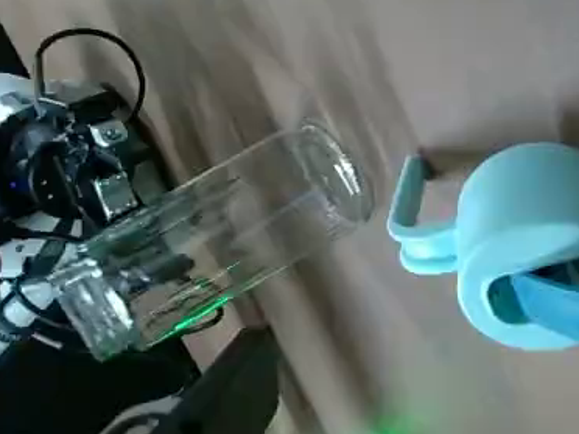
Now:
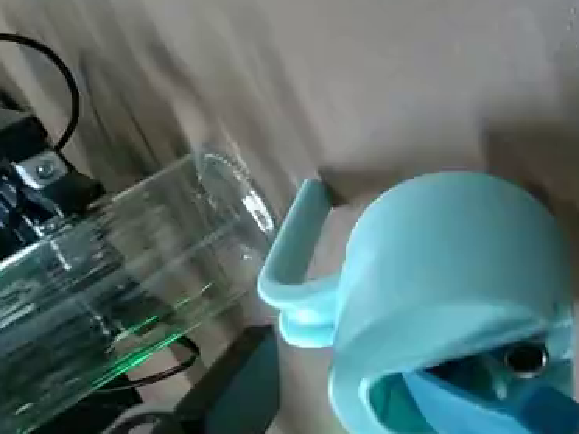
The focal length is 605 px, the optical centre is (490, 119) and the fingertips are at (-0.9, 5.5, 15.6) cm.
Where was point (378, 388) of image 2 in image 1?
[493, 289]
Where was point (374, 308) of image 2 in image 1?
[491, 232]
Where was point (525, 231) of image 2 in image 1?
out of view
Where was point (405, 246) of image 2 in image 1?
[509, 192]
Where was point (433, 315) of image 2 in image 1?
[533, 234]
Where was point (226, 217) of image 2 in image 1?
[315, 182]
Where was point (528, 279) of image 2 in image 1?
out of view
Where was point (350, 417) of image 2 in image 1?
[475, 313]
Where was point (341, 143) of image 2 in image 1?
[438, 127]
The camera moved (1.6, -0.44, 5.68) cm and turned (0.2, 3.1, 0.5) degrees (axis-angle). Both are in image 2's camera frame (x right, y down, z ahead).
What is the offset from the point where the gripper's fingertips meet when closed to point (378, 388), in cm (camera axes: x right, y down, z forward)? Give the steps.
Match in image 1: (493, 289)
Lens distortion: small
Without the rotation = (493, 289) rotated by (-0.2, -3.1, -0.5) degrees = (462, 292)
Disparity in y = 292 - 388 = -96 px
Pixels from centre = 292 - 119 = 173 px
Depth = (focal length * move down - pixels from centre * move ahead) / disparity = (605 * (-0.44) - 173 * 5.68) / (-96) = (-266.2 - 982.64) / (-96) = -1248.84 / (-96) = 13.0 cm
Right of the camera = (x - centre x) * depth / focal length = (378 - 490) * 13.0 / 605 = -2.4 cm
Down from the camera = (y - centre y) * depth / focal length = (388 - 119) * 13.0 / 605 = 5.8 cm
Offset = (right, down, depth) - fingertips = (-2.4, 5.8, 13.0) - (-0.9, 5.5, 15.6) = (-1.5, 0.3, -2.6) cm
Between the fingers? maybe
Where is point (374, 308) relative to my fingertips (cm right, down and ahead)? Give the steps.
Match in image 1: (491, 232)
Lens distortion: small
Without the rotation = (491, 232) rotated by (-0.2, -3.1, -0.5) degrees = (459, 234)
Disparity in x = 459 - 374 = 85 px
Pixels from centre = 459 - 490 = -31 px
Depth = (focal length * move right - pixels from centre * move ahead) / disparity = (605 * 1.6 - (-31) * 5.68) / 85 = (968 - (-176.08)) / 85 = 1144.08 / 85 = 13.5 cm
Right of the camera = (x - centre x) * depth / focal length = (374 - 490) * 13.5 / 605 = -2.6 cm
Down from the camera = (y - centre y) * depth / focal length = (308 - 119) * 13.5 / 605 = 4.2 cm
Offset = (right, down, depth) - fingertips = (-2.6, 4.2, 13.5) - (-0.9, 5.5, 15.6) = (-1.7, -1.3, -2.1) cm
Between the fingers? maybe
